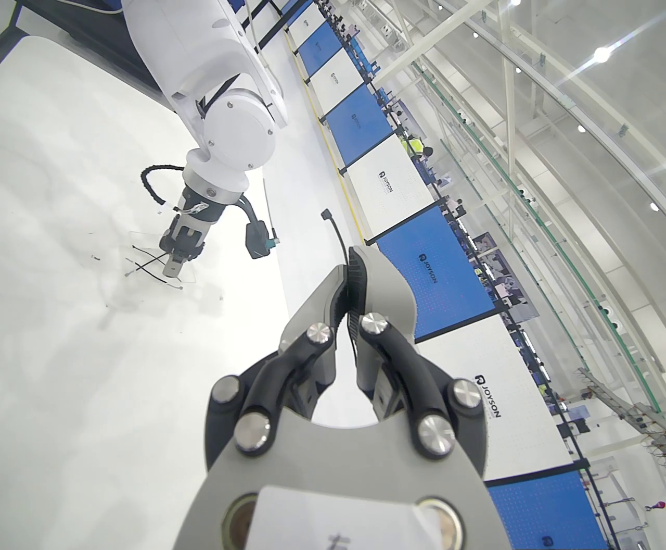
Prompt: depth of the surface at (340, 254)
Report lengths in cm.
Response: 294.9

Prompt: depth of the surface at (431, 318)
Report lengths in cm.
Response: 298.1

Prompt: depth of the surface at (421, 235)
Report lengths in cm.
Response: 333.7

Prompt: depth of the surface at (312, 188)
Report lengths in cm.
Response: 325.4

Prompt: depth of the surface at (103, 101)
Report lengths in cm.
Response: 46.7

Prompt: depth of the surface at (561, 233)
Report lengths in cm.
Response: 445.1

